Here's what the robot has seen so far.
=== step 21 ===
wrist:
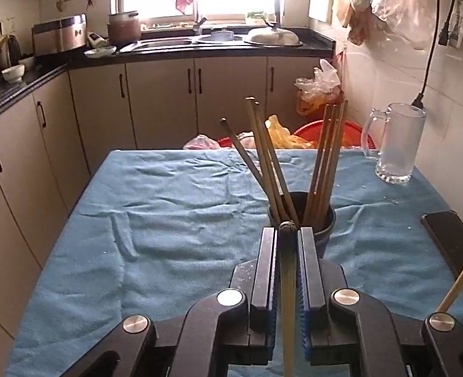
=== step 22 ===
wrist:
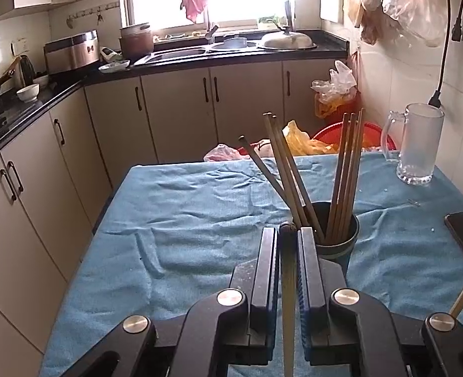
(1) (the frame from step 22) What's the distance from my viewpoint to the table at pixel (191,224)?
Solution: 53.5 cm
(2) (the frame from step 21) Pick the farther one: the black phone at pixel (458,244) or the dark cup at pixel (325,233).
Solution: The black phone
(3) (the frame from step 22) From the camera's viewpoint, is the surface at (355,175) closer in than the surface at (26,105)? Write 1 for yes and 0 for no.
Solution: 1
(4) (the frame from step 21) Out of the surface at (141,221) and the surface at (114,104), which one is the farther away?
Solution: The surface at (114,104)
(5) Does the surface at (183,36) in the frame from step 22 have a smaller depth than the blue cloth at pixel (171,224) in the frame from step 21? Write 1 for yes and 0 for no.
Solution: 0
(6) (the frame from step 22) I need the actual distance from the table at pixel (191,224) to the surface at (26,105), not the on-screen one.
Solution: 123.5 cm
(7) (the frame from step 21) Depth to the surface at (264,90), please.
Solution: 153.6 cm
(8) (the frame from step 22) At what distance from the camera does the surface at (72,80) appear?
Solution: 149.7 cm
